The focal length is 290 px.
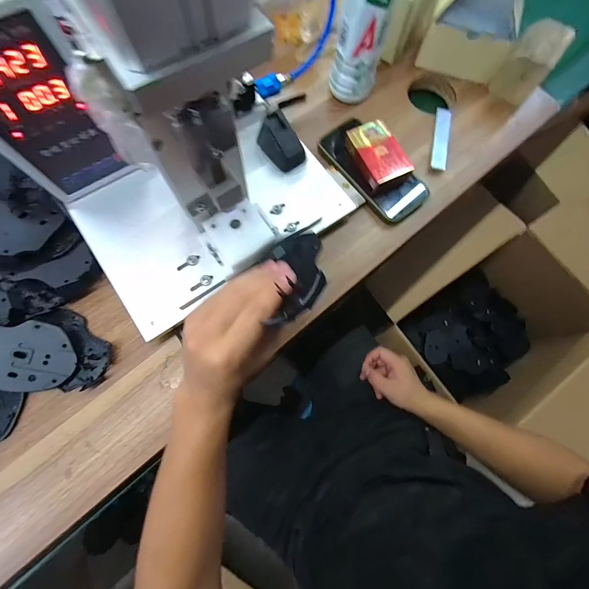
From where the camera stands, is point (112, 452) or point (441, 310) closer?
point (112, 452)

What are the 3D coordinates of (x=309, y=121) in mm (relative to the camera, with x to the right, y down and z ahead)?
(24, -268, 446)

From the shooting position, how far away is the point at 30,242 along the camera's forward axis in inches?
13.30

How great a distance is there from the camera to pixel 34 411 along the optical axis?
319mm

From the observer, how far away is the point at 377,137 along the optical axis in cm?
38.8

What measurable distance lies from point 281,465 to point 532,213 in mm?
1112

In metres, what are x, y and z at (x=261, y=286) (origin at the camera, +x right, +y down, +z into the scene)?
(-0.025, -0.006, 0.223)

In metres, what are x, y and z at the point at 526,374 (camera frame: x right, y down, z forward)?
(0.912, 0.313, 1.132)

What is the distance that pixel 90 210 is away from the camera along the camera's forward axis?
367 millimetres

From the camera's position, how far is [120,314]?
354 mm

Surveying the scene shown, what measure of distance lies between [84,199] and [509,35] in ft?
2.103

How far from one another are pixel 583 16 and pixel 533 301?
2.444 feet

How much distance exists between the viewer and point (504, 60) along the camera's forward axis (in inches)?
17.10

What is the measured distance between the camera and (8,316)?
0.321 meters

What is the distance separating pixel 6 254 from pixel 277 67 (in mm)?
487

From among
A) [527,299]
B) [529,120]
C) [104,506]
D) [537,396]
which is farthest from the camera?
[537,396]

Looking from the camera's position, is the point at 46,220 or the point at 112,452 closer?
the point at 112,452

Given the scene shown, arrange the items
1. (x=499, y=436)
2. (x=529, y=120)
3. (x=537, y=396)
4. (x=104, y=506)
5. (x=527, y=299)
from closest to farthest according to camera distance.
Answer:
(x=104, y=506), (x=499, y=436), (x=529, y=120), (x=527, y=299), (x=537, y=396)

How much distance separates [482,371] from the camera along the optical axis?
3.240 ft

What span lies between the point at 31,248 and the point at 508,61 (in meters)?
0.701

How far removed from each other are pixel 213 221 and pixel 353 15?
310mm

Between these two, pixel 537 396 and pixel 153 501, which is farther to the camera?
pixel 537 396

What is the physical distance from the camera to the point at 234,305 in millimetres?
217
